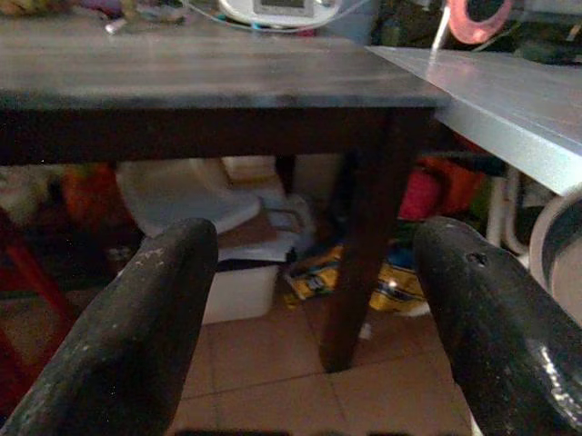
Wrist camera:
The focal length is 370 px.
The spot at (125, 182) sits 85.3 cm from the camera.
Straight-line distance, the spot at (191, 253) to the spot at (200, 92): 32.9 cm.
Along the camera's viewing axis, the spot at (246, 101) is 38.4 cm out.
